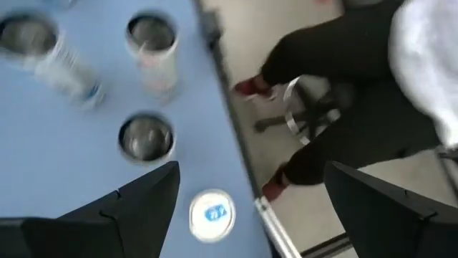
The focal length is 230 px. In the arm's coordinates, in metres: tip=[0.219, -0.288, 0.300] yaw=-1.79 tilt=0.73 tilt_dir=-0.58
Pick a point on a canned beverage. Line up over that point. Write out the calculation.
Canned beverage: at (32, 44)
Spot straight below the gripper: (184, 199)
Error right in the picture ≈ -0.177 m
Error up in the picture ≈ 0.141 m
Picture right, in the arm's axes = (cos(yaw), sin(yaw)) = (cos(-1.79), sin(-1.79)) = (-0.217, -0.976)
Picture up, in the arm's axes = (-sin(yaw), cos(yaw)) = (0.976, -0.217)
Move = error right · picture right + error up · picture up = -0.177 · (-0.217, -0.976) + 0.141 · (0.976, -0.217) = (0.176, 0.142) m
Goal = tip + move = (0.219, -0.288) + (0.176, 0.142) = (0.395, -0.146) m
Length of the move = √(0.176² + 0.142²) = 0.226 m
Already lined up (within 0.02 m)? 0.226 ≥ 0.02, so no
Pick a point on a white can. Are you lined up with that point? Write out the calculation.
White can: at (152, 28)
Spot straight below the gripper: (184, 199)
Error right in the picture ≈ -0.066 m
Error up in the picture ≈ 0.183 m
Picture right, in the arm's axes = (cos(yaw), sin(yaw)) = (cos(-1.79), sin(-1.79)) = (-0.217, -0.976)
Picture up, in the arm's axes = (-sin(yaw), cos(yaw)) = (0.976, -0.217)
Move = error right · picture right + error up · picture up = -0.066 · (-0.217, -0.976) + 0.183 · (0.976, -0.217) = (0.193, 0.025) m
Goal = tip + move = (0.219, -0.288) + (0.193, 0.025) = (0.412, -0.263) m
Length of the move = √(0.193² + 0.025²) = 0.195 m
Lined up (within 0.02 m)? 0.195 ≥ 0.02, so no
